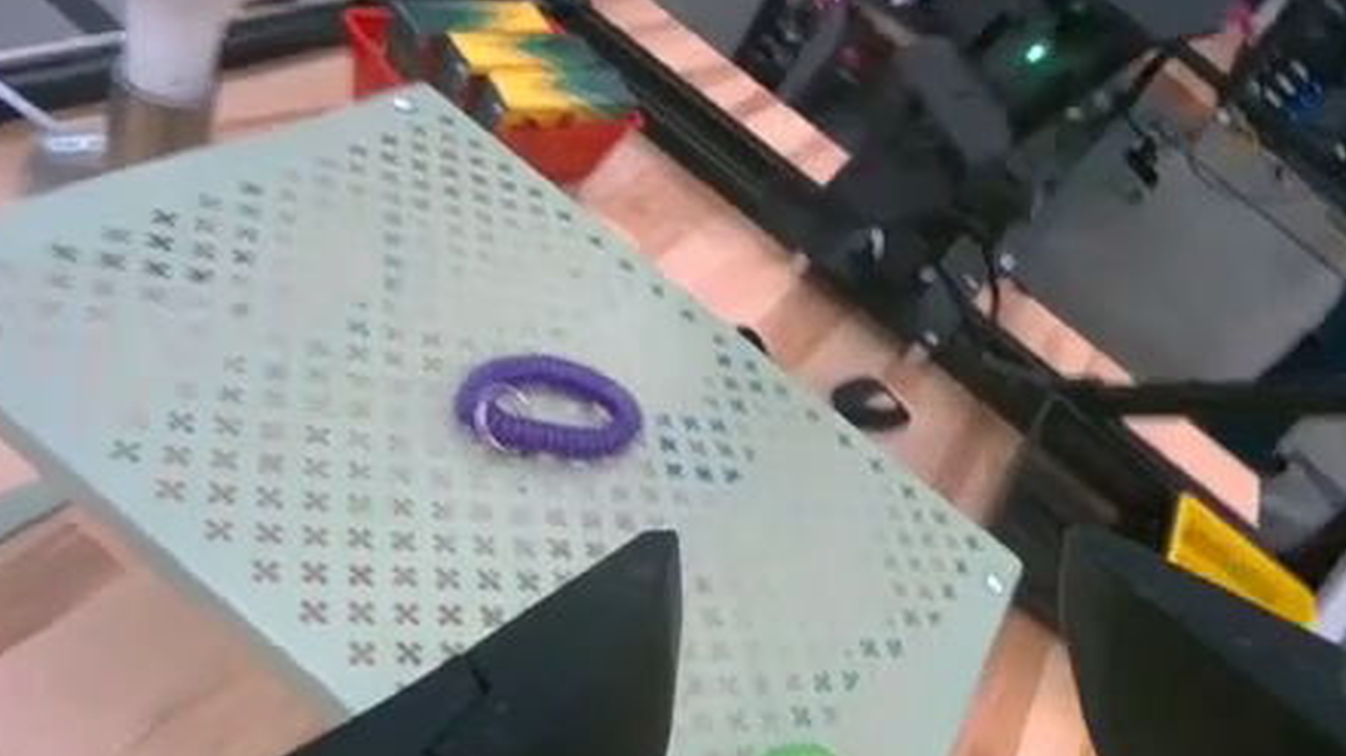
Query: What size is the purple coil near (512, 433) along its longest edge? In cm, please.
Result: 6.0cm
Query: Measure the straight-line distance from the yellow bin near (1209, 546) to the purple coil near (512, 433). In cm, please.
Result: 52.5cm
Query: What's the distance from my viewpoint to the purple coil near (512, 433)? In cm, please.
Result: 30.6cm
